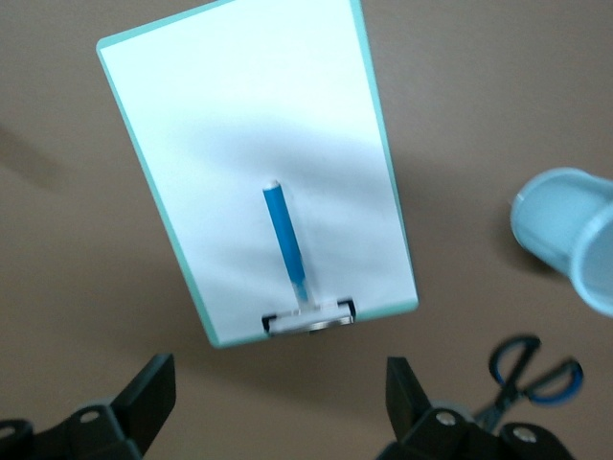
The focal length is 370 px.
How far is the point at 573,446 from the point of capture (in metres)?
0.411

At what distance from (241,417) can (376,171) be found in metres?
0.317

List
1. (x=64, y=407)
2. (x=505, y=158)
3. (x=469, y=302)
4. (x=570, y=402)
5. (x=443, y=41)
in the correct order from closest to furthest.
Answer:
(x=443, y=41), (x=505, y=158), (x=469, y=302), (x=570, y=402), (x=64, y=407)

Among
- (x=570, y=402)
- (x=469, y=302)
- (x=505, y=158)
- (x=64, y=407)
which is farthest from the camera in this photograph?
(x=64, y=407)

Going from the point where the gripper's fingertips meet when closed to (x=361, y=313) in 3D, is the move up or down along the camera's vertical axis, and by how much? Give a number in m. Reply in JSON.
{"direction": "down", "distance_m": 0.023}

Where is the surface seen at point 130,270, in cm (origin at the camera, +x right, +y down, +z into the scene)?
(-18.2, 4.0, 37.8)

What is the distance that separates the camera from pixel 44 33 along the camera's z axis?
0.313 metres

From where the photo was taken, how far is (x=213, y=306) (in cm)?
38.3

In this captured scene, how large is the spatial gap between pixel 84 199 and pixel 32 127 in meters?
0.077

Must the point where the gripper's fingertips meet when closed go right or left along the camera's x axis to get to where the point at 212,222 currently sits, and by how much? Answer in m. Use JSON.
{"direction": "left", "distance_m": 0.082}

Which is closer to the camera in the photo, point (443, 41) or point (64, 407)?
point (443, 41)

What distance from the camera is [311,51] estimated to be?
305 millimetres

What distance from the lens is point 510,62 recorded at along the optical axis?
0.984 feet

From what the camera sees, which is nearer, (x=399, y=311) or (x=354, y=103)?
(x=354, y=103)

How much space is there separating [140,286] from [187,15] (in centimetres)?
25.8

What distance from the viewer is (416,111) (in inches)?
12.42

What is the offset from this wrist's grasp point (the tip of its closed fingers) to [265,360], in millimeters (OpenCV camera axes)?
(-36, 80, 238)

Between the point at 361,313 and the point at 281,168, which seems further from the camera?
the point at 361,313

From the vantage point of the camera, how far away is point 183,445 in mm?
445

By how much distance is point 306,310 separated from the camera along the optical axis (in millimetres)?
376

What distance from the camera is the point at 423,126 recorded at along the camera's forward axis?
0.319 m

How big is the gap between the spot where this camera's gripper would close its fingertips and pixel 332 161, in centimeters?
20.9

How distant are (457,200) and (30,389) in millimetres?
520

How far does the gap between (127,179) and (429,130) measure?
0.280 metres

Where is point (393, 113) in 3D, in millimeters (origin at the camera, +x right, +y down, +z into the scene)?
(72, -101, 317)

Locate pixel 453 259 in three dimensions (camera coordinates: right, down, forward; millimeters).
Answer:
(138, 26, 354)

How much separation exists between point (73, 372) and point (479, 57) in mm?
525
